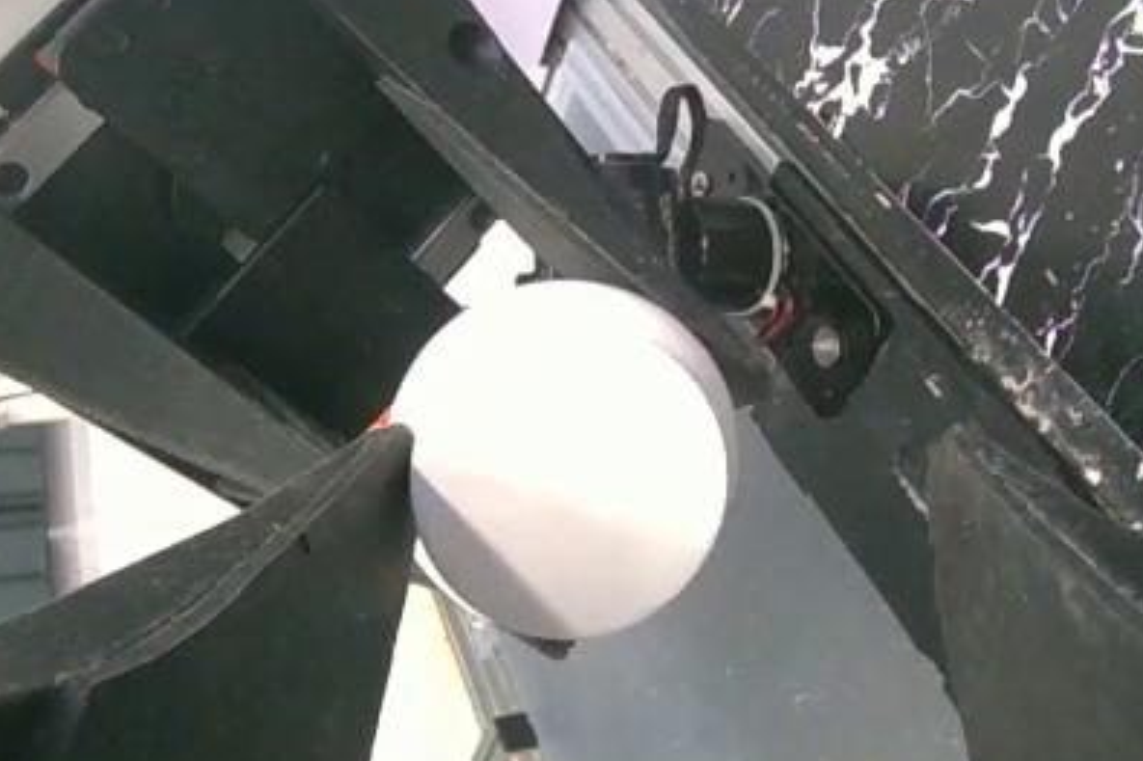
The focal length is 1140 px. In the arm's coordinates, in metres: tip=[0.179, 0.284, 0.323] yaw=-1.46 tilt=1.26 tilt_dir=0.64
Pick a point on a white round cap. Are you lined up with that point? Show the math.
White round cap: pixel (574, 426)
Spot straight below the gripper: (670, 451)
Error right in the image ≈ -0.001 m
Error up in the image ≈ 0.003 m
Image right, in the arm's axes = (cos(yaw), sin(yaw)) = (cos(-1.46), sin(-1.46)) = (0.111, -0.994)
Image up, in the arm's axes = (-sin(yaw), cos(yaw)) = (0.994, 0.111)
Move = error right × image right + error up × image up = -0.001 × (0.111, -0.994) + 0.003 × (0.994, 0.111) = (0.003, 0.001) m
Target = tip + move = (0.179, 0.284) + (0.003, 0.001) = (0.182, 0.285) m
Distance to move = √(0.003² + 0.001²) = 0.003 m
Lined up (within 0.02 m)? 0.003 < 0.02, so yes
